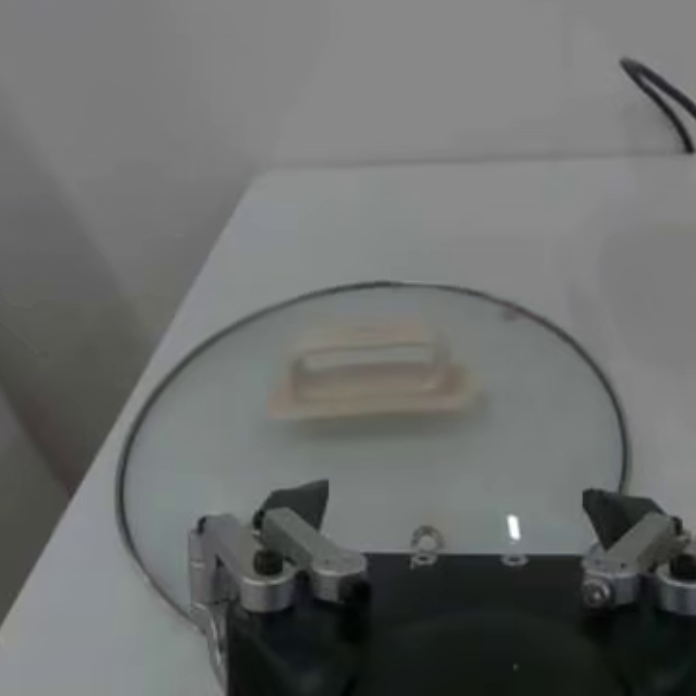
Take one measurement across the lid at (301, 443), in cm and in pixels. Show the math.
Real size ≈ 28.5 cm
Edges: (119, 471), (613, 397)
Size in pixels = √((613 - 119)² + (471 - 397)²) = 500 px
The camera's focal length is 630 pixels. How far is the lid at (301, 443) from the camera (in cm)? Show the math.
Distance from the camera = focal length × real size / size in pixels = 630 × 28.5 / 500 = 35.9 cm
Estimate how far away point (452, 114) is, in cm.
63.1
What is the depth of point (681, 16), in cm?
57.3
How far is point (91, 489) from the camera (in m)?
0.343
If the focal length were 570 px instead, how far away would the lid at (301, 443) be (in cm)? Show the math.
Distance from the camera = focal length × real size / size in pixels = 570 × 28.5 / 500 = 32.5 cm
